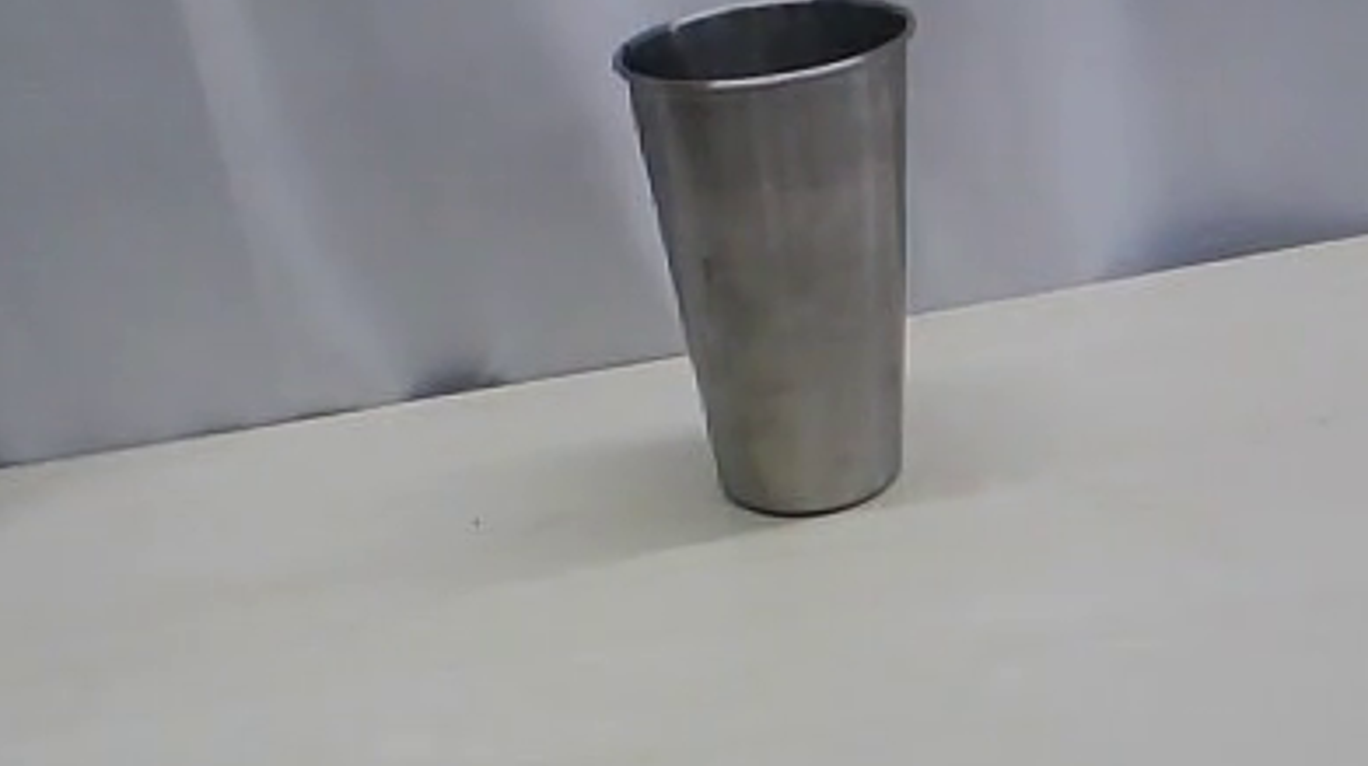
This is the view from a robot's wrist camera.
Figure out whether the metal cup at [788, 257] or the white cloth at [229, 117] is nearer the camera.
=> The metal cup
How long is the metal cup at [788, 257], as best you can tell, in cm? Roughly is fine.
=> 16 centimetres
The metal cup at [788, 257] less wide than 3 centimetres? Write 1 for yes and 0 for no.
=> 0
